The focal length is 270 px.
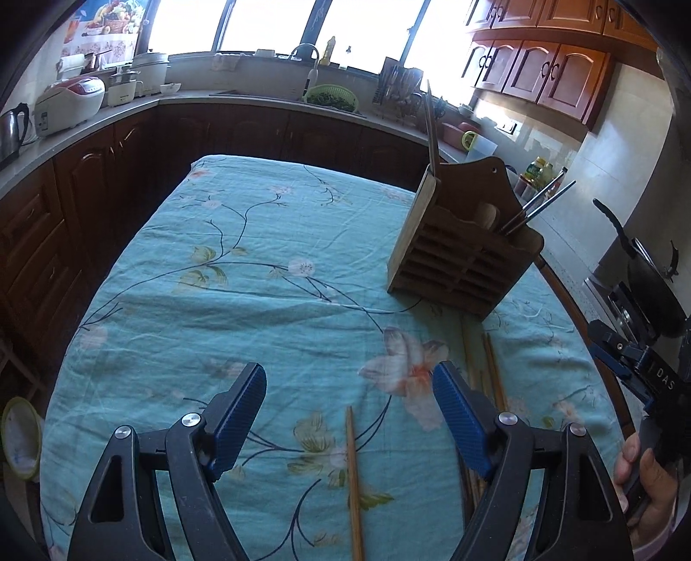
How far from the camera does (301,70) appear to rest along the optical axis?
1326 millimetres

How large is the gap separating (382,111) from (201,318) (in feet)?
5.869

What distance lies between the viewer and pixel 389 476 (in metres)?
0.175

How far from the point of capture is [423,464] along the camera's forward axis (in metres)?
0.188

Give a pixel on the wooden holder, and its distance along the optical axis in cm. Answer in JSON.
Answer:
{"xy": [467, 242], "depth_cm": 26.5}

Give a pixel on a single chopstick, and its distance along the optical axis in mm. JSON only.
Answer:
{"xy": [354, 479], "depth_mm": 166}

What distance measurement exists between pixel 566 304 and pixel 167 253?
0.787 meters

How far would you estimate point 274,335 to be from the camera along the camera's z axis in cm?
23.6

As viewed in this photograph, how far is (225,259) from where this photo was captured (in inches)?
11.07

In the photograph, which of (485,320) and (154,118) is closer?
(485,320)

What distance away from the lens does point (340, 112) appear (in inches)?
43.15

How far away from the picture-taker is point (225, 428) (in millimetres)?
71

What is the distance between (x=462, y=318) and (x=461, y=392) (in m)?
0.267

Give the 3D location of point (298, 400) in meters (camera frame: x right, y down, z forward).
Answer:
(-0.039, 0.081, 0.200)

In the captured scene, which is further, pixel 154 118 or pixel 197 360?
pixel 154 118

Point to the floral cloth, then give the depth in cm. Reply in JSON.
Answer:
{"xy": [259, 268], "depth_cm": 28.8}

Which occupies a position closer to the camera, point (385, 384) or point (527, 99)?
point (385, 384)

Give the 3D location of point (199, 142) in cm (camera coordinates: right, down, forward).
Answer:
(-74.8, -78.7, 104.4)

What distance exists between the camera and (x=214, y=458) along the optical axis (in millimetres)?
62

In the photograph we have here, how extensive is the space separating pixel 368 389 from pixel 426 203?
186 mm
